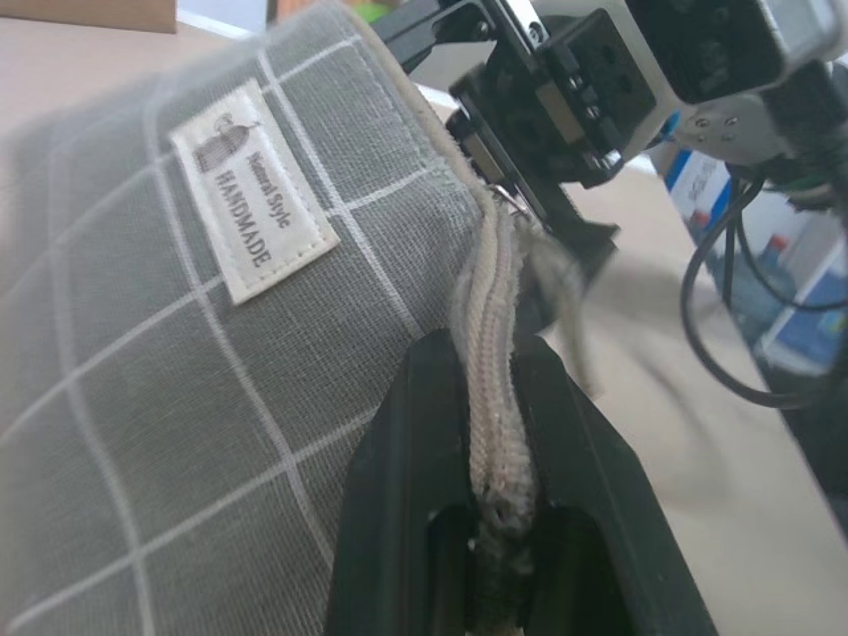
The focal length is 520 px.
Q: Could you tell me whether the white label at (x=253, y=192) would fit into a gap 1 cm wide? Answer yes or no.
A: no
Q: Estimate how far from the lens the white label at (x=253, y=192) is.
A: 11.4 cm
